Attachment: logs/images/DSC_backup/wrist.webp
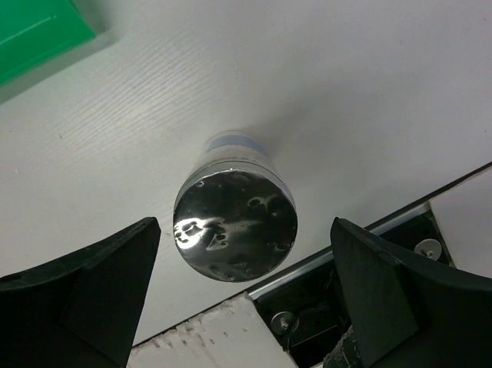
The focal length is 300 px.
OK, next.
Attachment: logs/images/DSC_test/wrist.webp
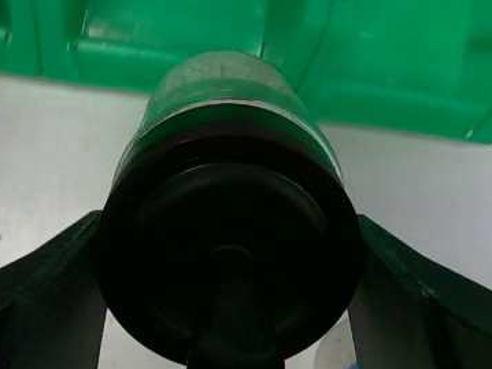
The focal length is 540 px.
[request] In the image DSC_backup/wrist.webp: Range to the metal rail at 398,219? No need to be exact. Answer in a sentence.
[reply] The metal rail at 398,219 has a depth from the camera of 299 millimeters.
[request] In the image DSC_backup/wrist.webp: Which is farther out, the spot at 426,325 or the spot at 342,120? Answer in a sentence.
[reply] Looking at the spot at 426,325 and the spot at 342,120, the one further back is the spot at 342,120.
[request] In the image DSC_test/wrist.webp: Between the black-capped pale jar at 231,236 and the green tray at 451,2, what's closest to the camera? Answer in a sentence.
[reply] Between the black-capped pale jar at 231,236 and the green tray at 451,2, the lens is nearest to the black-capped pale jar.
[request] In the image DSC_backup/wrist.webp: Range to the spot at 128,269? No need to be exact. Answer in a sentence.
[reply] The distance from the camera to the spot at 128,269 comes out to 112 millimeters.
